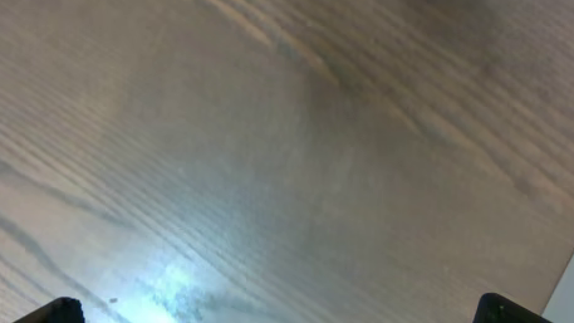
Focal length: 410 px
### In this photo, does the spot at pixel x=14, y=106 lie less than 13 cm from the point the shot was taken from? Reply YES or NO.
NO.

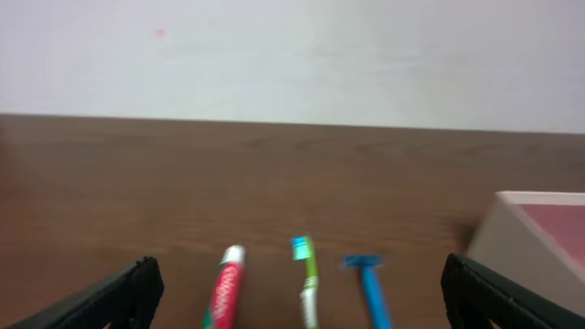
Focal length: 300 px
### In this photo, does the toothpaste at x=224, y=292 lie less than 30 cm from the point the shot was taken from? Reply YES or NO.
YES.

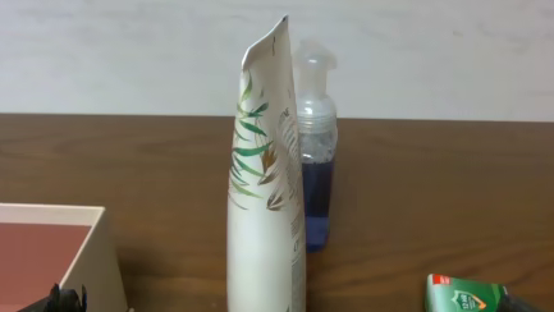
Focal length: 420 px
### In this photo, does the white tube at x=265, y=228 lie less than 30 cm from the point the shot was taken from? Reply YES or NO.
YES.

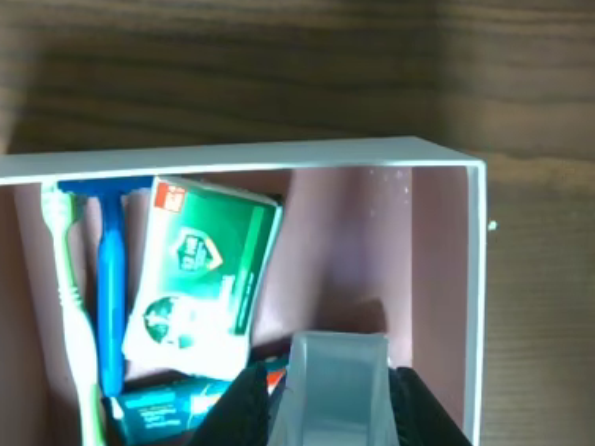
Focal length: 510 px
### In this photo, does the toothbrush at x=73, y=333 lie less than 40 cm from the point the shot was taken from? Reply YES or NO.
YES.

